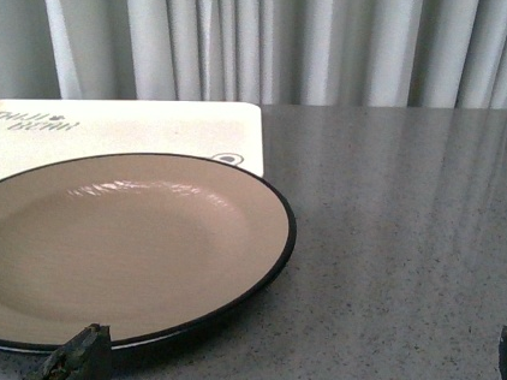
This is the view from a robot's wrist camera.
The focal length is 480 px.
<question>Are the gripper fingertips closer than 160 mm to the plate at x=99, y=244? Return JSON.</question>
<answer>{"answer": false}</answer>
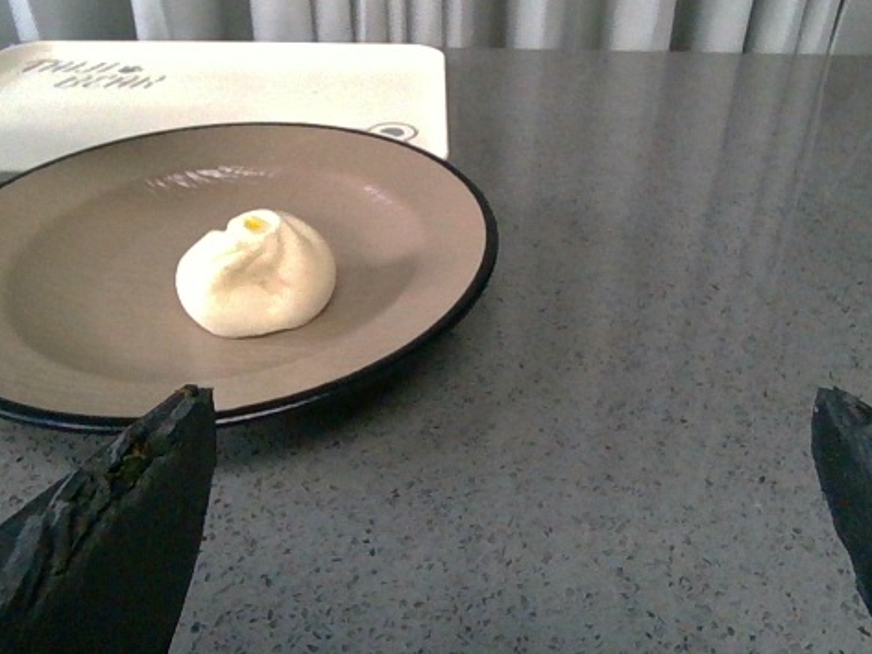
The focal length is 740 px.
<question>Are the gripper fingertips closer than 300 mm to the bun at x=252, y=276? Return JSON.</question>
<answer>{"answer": true}</answer>
